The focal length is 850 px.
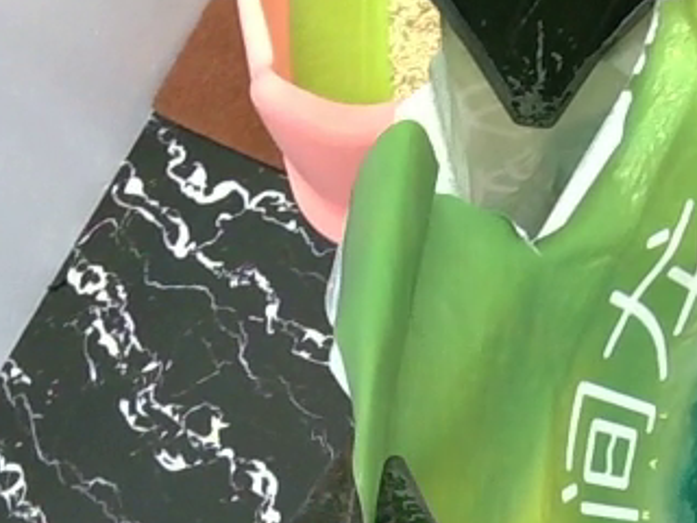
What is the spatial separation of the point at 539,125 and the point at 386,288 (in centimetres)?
9.8

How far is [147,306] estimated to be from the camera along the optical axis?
1.960 feet

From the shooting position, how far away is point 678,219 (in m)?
0.207

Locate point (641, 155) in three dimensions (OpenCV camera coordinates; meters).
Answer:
(0.067, -0.024, 0.195)

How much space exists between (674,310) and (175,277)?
42.7 cm

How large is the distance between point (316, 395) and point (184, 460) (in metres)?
0.105

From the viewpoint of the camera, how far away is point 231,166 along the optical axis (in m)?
0.597

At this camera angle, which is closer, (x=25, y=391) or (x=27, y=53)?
(x=27, y=53)

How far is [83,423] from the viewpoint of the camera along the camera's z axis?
0.592 meters

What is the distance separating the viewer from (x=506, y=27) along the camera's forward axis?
7.99 inches

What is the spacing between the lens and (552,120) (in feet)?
0.723

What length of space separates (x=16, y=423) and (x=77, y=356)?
0.074 meters

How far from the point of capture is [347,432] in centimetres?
47.9

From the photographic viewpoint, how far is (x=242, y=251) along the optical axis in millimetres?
567

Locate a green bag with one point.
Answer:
[595,404]

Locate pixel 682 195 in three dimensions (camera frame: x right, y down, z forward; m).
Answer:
(0.081, -0.016, 0.206)

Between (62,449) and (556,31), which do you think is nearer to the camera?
(556,31)
